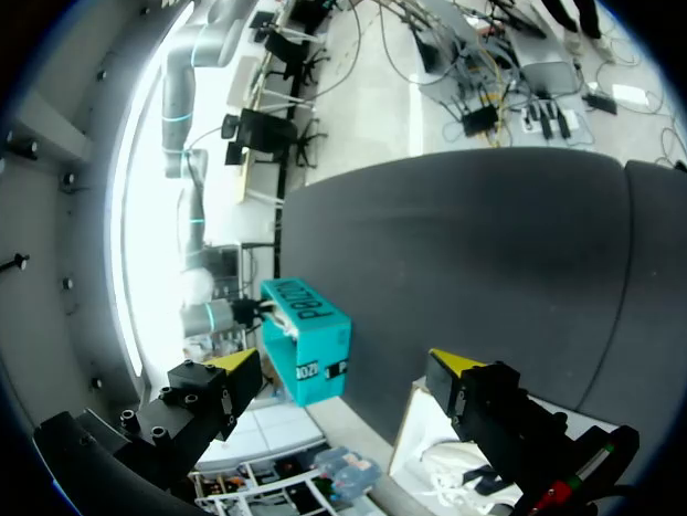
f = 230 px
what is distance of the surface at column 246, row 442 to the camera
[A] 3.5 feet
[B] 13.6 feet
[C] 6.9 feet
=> [C] 6.9 feet
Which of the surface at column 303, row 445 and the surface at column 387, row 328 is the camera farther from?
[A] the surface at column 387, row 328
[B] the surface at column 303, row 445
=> [B] the surface at column 303, row 445
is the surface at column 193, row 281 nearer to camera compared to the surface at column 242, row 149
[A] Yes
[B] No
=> [A] Yes
